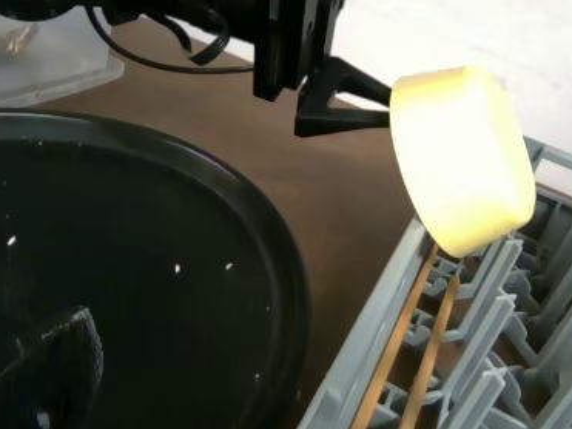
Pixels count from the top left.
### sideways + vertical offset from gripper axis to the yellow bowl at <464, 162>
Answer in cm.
In gripper coordinates, pointing the fingers straight at the yellow bowl at <464, 162> calls for a shift of 5.9 centimetres to the right and 3.0 centimetres down.

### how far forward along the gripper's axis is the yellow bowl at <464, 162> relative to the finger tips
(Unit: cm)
Looks like 13.7 centimetres.

